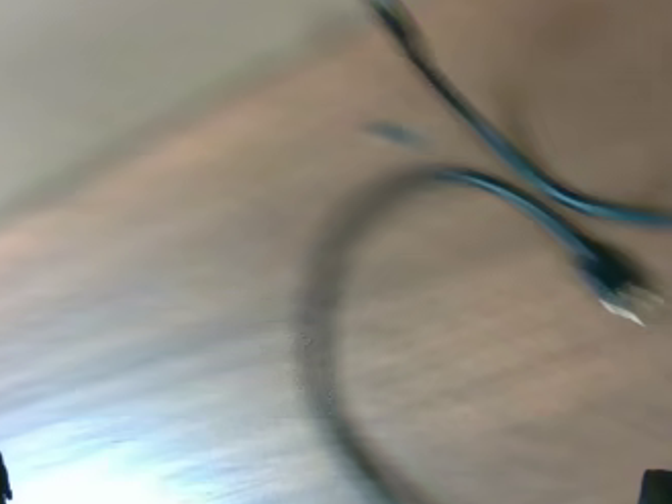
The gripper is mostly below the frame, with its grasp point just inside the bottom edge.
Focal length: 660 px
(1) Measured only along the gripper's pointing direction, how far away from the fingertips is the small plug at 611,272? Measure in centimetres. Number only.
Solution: 13.6
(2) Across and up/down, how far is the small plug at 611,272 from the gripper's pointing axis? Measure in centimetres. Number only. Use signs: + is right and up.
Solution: [9.7, -2.8]
